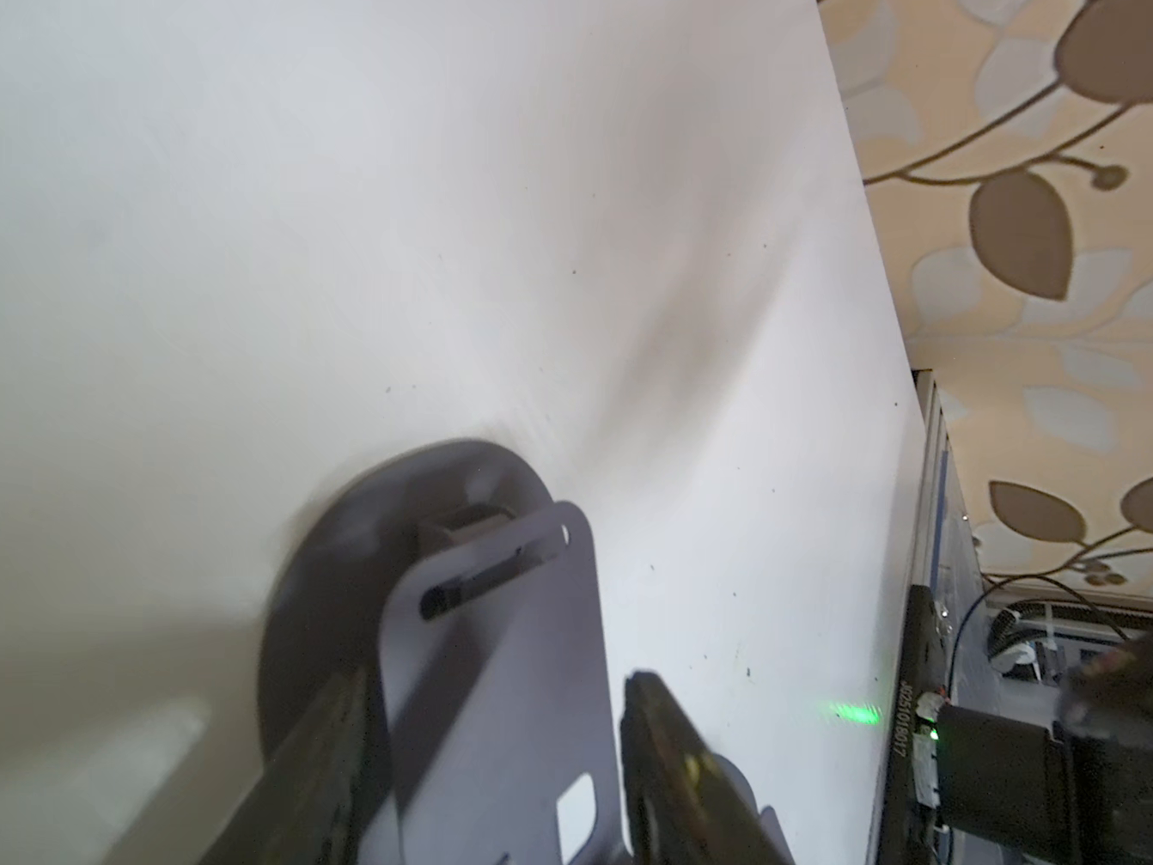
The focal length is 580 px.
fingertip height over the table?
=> approx. 1.1 in
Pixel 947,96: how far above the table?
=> approx. 1.7 in
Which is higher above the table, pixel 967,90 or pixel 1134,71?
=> pixel 1134,71
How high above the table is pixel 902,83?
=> approx. 0.8 in
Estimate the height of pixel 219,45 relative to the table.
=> approx. 0.0 in
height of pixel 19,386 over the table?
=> approx. 0.0 in
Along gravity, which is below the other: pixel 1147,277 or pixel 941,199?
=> pixel 941,199
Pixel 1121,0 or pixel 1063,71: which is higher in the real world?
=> pixel 1121,0
